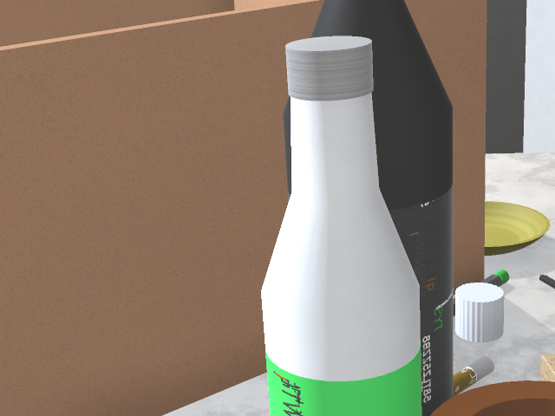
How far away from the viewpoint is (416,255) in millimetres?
406

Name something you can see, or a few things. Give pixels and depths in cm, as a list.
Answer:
- cap [479,312]: 58.5 cm
- bottle [338,254]: 32.4 cm
- battery [472,374]: 53.8 cm

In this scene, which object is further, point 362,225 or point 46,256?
point 46,256

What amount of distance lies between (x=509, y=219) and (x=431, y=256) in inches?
14.99

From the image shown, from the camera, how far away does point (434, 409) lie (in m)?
0.438

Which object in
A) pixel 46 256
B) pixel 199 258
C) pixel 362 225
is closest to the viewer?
pixel 362 225

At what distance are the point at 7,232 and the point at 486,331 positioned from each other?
0.306m

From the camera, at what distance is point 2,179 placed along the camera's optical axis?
1.458 feet

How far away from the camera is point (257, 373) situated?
0.569 metres

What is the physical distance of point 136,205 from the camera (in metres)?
0.491

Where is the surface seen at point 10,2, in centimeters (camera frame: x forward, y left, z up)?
(71.6, 20.6, 15.9)

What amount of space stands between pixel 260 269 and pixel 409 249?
0.163 meters

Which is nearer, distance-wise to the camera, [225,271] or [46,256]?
[46,256]

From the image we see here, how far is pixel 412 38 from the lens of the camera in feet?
1.295

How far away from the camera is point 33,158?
451mm

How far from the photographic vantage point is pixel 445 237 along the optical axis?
41.7 cm

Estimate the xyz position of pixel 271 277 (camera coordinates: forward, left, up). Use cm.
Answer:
(34.2, 0.2, -2.6)

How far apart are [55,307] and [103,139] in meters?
0.090
